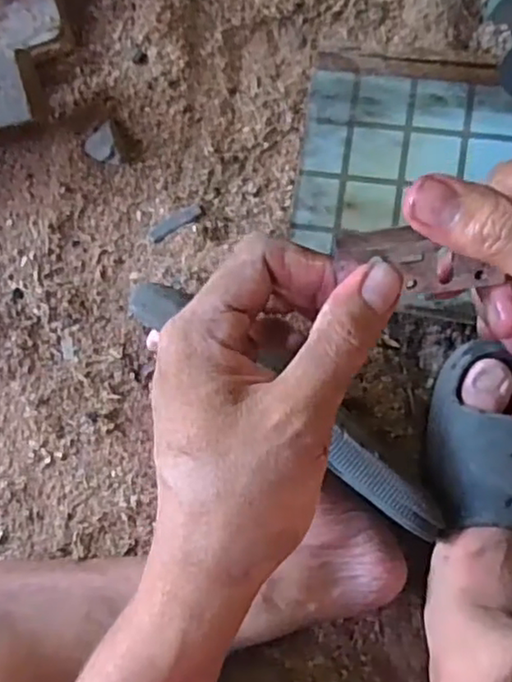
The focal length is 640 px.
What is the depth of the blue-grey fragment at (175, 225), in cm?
52.7
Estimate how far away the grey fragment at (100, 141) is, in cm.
52.6
